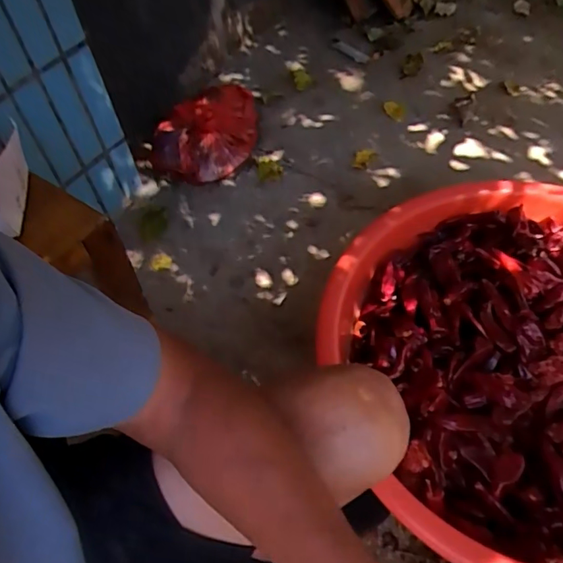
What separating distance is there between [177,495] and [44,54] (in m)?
0.777

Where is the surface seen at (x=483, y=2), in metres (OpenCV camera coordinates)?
(0.544, -0.750, 1.358)

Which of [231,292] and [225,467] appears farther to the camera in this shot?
[231,292]

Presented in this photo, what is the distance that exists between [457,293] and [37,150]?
74.5cm

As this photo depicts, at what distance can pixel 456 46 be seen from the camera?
49.71 inches

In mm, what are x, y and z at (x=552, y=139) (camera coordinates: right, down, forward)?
(594, -312, 1107)

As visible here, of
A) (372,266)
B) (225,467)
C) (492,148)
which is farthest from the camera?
(492,148)

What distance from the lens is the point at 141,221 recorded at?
42.77 inches

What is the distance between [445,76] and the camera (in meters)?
1.238

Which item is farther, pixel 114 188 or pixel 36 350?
pixel 114 188

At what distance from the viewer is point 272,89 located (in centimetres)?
126.0

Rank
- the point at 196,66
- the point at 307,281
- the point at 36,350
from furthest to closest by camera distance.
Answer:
the point at 196,66, the point at 307,281, the point at 36,350

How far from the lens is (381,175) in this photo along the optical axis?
1.111 m

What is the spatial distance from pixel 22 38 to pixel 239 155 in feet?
1.558

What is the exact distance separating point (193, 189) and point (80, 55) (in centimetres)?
34.4

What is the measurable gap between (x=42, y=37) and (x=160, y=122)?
331 mm

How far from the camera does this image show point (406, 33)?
1.386 m

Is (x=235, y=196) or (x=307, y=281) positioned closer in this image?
(x=307, y=281)

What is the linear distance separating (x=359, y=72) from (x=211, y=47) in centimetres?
38.7

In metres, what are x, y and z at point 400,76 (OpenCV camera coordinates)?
(0.296, -0.512, 1.256)

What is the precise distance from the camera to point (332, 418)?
36.5cm

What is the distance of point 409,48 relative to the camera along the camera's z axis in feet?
4.505

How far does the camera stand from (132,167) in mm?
1100
